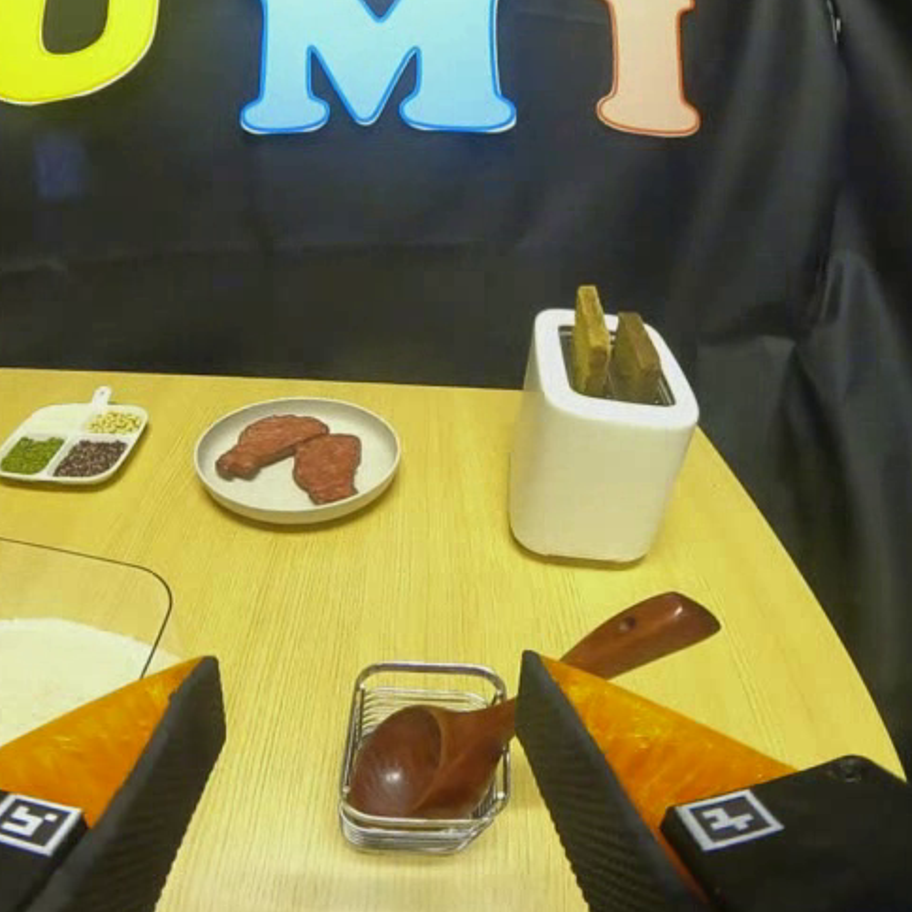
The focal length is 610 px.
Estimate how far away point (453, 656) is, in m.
0.38
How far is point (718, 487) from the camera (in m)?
0.55
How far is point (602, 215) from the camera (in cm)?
75.2
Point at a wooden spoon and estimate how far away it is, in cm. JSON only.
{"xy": [439, 756], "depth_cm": 22.4}
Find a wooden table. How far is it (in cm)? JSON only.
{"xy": [364, 577], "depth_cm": 45.8}
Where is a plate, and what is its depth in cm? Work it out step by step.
Pixel: (379, 455)
Opposite edges: (195, 469), (400, 455)
Apparent size = √((400 − 195)² + (469 − 455)²) = 205 px
Physical size ≈ 20.4 cm
Depth = focal length × physical size / apparent size = 610 × 20.4 / 205 = 60.7 cm
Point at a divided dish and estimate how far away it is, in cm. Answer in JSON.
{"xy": [72, 445], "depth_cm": 61.3}
